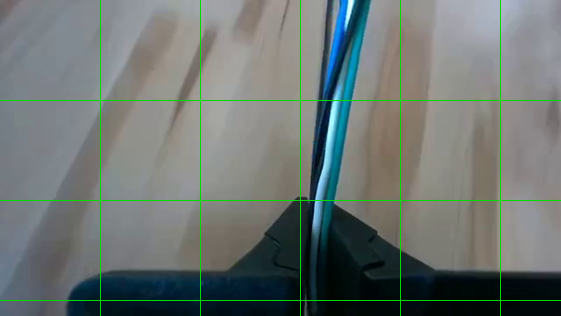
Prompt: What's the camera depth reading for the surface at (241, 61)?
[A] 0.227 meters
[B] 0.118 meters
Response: B

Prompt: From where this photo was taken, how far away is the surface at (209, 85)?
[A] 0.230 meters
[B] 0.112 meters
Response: B

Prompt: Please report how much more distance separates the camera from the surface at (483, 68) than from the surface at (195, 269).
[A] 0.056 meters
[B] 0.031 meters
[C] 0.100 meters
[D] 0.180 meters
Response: A

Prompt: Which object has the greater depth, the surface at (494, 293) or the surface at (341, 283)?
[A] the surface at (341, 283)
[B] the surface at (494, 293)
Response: A

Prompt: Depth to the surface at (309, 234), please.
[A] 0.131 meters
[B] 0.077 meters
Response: B

